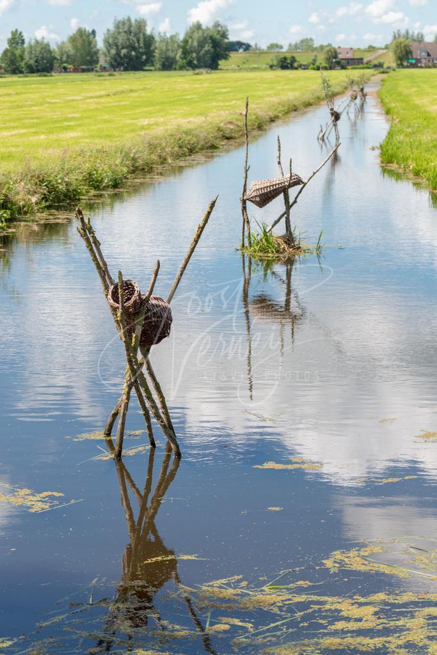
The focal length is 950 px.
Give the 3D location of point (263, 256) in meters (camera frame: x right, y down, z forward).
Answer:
(0.80, -1.27, 16.97)

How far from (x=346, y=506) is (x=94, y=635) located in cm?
231

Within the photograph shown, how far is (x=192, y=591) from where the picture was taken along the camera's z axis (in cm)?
566

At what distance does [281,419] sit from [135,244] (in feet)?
32.7

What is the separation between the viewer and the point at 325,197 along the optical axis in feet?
80.9

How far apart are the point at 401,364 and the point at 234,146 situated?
105 ft

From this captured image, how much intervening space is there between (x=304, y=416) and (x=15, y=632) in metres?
4.00

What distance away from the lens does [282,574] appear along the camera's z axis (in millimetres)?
5836

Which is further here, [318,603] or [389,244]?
[389,244]

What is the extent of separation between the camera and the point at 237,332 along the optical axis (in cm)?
1184

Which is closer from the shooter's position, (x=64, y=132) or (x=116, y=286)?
(x=116, y=286)

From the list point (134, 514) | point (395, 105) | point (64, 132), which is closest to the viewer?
point (134, 514)

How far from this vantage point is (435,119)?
43250mm

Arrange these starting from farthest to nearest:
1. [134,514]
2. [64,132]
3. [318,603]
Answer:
[64,132], [134,514], [318,603]

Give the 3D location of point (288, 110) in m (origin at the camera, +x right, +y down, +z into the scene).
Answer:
(4.77, -14.68, 64.25)

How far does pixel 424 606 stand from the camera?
5.38 metres

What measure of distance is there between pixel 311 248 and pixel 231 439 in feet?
32.3

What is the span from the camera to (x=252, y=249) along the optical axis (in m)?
17.1

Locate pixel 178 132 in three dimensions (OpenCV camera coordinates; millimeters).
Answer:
(-1656, -8005, 38938)

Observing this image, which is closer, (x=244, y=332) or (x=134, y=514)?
(x=134, y=514)

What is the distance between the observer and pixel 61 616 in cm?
536

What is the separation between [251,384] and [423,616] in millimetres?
4561

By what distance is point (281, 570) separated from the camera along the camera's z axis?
5875 mm
